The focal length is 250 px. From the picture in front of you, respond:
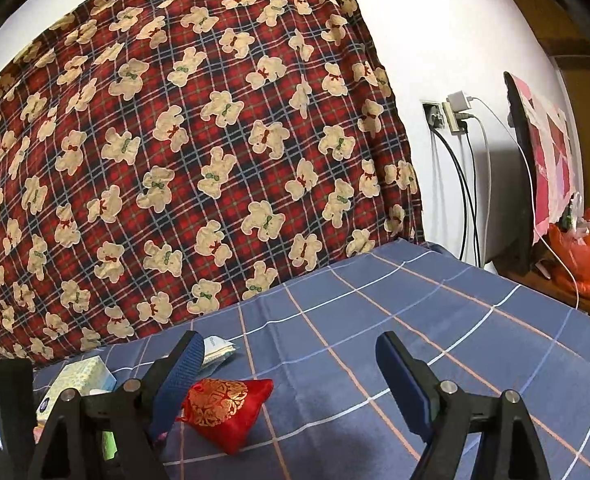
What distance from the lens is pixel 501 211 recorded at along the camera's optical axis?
2.066 ft

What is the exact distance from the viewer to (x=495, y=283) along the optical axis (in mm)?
260

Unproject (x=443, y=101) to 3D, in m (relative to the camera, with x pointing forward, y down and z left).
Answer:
(0.518, -0.389, -0.401)

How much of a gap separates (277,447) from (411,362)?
15.1 centimetres

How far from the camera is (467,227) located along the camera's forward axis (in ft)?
1.94

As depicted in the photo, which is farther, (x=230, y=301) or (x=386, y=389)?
(x=230, y=301)

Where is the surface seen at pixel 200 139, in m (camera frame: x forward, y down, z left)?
(0.373, -0.170, 0.154)

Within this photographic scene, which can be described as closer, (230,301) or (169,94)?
(169,94)

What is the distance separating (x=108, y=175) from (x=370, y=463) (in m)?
0.49

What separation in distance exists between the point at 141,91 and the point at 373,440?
1.780 ft

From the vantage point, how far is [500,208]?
62.5 cm

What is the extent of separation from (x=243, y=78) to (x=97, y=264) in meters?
0.41

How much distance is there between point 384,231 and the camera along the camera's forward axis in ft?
1.69

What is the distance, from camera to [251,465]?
134 millimetres

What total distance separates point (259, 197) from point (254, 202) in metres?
0.01

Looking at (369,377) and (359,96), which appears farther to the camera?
(359,96)

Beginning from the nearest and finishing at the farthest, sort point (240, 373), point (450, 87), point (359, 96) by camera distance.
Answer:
1. point (240, 373)
2. point (359, 96)
3. point (450, 87)

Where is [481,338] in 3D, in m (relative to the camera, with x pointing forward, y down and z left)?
(0.191, 0.095, -0.195)

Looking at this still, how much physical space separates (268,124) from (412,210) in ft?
1.11

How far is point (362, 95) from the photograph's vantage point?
1.397ft

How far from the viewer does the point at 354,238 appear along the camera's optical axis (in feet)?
1.61

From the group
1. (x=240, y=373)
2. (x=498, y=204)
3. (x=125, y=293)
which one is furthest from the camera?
(x=498, y=204)

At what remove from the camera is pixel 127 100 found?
302mm
